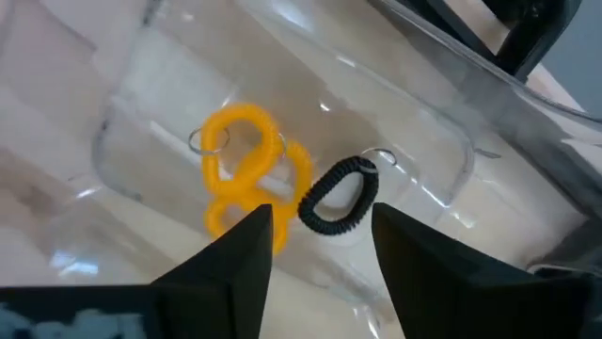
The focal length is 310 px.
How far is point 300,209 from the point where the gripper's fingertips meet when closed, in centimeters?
10.1

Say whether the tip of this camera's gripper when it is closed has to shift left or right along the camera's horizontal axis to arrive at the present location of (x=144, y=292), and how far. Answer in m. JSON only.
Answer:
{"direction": "left", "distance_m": 0.029}

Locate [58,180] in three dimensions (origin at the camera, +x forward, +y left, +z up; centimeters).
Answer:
(20.4, 16.2, -0.8)

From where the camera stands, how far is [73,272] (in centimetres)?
22.1

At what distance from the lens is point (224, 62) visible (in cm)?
19.1

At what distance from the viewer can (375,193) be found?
0.698 feet

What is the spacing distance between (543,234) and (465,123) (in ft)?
0.34

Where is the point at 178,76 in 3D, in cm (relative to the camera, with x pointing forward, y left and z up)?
(19.2, 7.6, 5.7)

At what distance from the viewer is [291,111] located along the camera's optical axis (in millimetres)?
199

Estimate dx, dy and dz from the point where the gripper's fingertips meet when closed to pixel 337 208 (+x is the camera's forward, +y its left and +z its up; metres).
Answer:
(0.106, -0.016, -0.010)

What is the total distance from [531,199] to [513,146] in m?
0.04

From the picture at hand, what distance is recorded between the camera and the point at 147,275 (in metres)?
0.22

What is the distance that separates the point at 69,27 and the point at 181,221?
0.453 ft

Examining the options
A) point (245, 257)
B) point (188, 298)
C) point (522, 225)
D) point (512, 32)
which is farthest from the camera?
point (522, 225)

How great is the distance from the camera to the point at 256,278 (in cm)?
8.0

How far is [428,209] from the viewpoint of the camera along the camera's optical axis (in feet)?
0.71

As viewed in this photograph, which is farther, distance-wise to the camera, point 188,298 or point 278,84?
point 278,84

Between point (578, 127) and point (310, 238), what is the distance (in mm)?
198

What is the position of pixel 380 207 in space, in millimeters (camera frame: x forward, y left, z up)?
(102, -27, -13)

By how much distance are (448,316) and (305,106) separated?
15.5cm

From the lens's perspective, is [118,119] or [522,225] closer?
[118,119]

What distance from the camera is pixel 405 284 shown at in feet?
0.27

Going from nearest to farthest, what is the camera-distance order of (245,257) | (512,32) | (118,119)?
(245,257)
(512,32)
(118,119)

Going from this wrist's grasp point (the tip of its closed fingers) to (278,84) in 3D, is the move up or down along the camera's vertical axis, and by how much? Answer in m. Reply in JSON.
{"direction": "up", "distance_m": 0.072}

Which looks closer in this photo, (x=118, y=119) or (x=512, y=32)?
(x=512, y=32)

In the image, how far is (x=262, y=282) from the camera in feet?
0.29

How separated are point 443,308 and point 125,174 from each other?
0.674 feet
